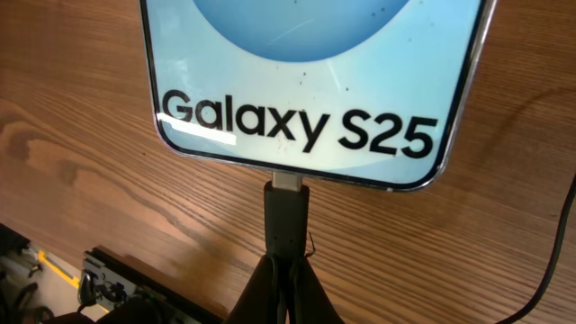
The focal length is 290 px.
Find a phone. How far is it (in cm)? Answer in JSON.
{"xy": [310, 88], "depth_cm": 6.1}
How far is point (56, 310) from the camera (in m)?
1.823
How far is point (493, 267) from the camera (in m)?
0.281
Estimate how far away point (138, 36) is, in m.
0.402
